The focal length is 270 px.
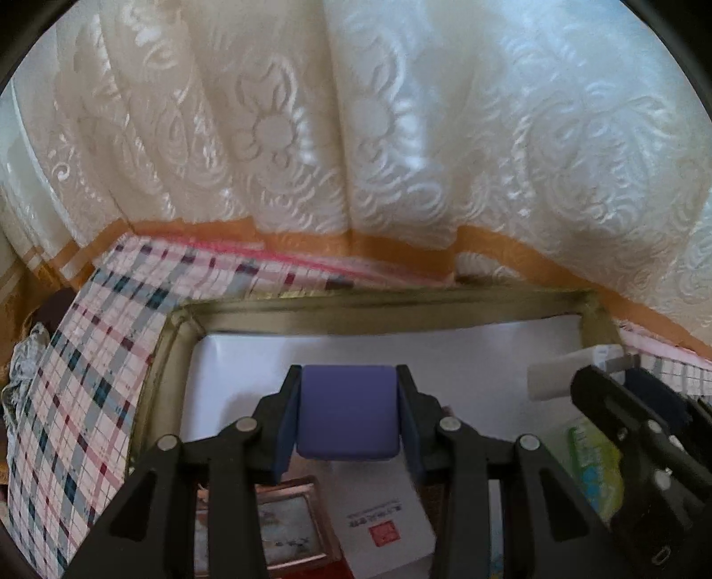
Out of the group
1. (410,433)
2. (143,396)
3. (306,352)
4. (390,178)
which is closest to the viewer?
(410,433)

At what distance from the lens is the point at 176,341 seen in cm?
13.8

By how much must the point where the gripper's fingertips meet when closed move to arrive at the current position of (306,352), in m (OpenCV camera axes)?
(-0.026, -0.004, 0.036)

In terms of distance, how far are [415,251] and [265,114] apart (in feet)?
0.45

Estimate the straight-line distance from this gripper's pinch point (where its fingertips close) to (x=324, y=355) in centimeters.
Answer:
3.9

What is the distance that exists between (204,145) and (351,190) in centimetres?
12.6

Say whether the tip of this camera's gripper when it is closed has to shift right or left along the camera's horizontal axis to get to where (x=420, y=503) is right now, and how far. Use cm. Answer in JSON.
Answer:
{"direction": "right", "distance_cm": 3.2}

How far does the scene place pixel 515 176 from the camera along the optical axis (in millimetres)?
144

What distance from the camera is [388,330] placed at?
169 millimetres

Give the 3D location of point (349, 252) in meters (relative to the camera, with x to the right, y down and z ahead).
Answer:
(0.001, -0.041, 0.212)

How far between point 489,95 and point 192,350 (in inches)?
9.65

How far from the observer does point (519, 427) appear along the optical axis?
0.427 ft

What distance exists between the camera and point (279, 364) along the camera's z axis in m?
0.16

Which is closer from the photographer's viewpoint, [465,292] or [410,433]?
[410,433]

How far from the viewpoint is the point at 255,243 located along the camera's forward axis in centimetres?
23.7

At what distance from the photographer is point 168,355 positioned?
0.424ft

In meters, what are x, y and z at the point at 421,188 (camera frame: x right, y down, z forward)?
(0.042, -0.067, 0.142)

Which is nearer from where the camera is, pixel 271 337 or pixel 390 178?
pixel 390 178

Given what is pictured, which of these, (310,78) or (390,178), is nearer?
(310,78)

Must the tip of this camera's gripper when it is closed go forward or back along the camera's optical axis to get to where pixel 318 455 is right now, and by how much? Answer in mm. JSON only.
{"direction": "back", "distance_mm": 41}

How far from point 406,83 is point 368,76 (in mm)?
18

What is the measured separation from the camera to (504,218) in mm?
173

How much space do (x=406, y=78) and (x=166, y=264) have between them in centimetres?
27.6

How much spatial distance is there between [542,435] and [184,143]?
0.33 metres

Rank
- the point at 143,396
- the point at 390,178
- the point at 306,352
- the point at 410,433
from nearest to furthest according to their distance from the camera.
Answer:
1. the point at 410,433
2. the point at 143,396
3. the point at 390,178
4. the point at 306,352

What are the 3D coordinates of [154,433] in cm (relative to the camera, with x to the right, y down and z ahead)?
(-10.5, 6.9, 10.6)

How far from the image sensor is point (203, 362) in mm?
159
